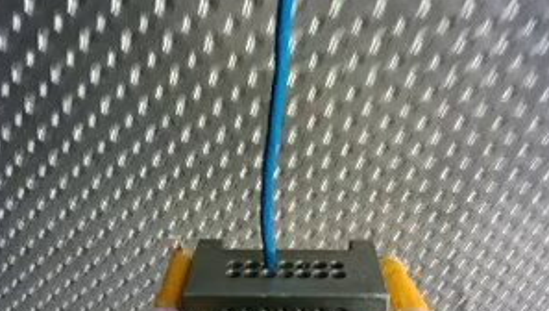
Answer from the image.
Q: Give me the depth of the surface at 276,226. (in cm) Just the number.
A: 36.7
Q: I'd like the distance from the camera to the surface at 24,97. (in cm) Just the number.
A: 29.8
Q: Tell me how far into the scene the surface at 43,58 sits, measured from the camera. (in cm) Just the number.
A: 28.1
